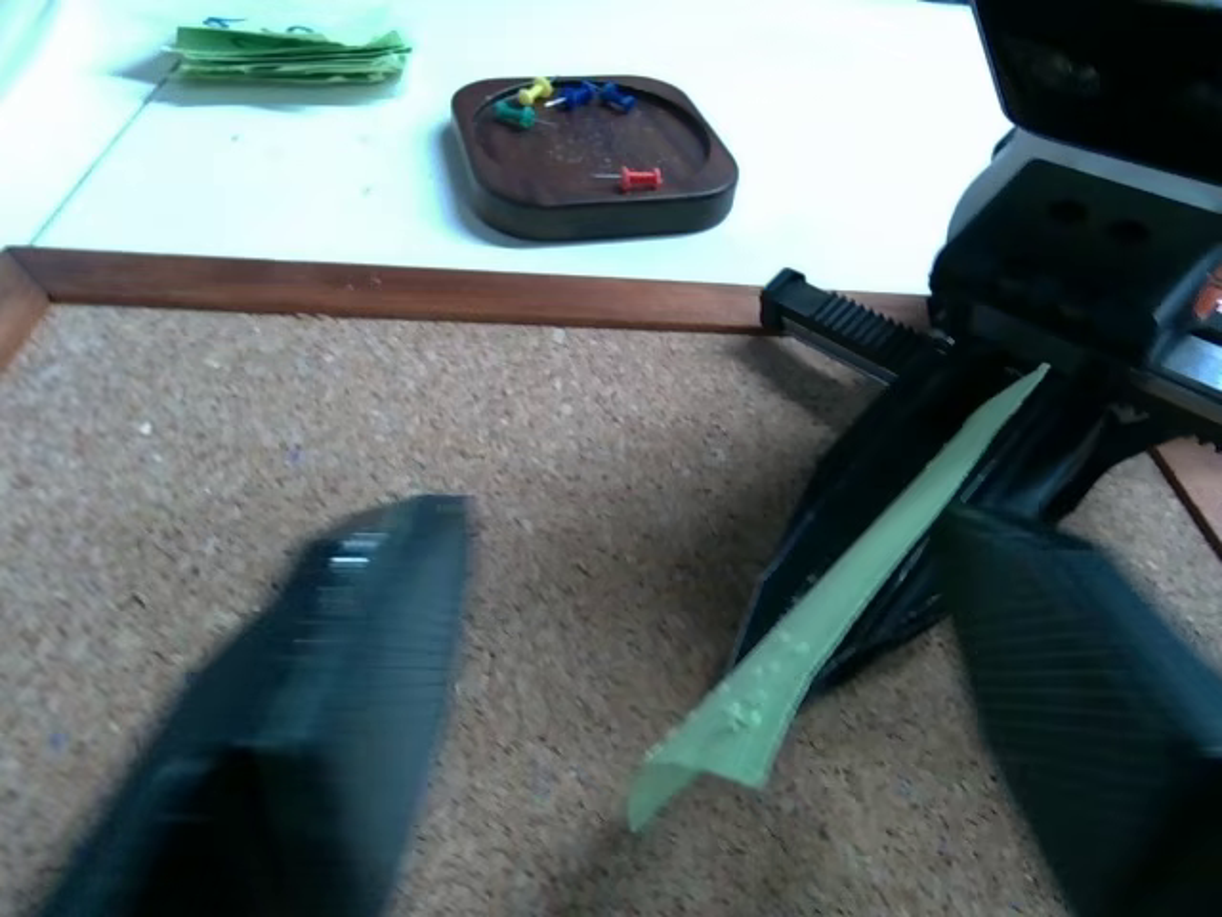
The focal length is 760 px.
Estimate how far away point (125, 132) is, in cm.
24.6
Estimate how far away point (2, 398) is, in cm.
15.7
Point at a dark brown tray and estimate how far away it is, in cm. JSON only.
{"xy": [501, 191], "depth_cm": 22.5}
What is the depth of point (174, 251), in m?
0.205
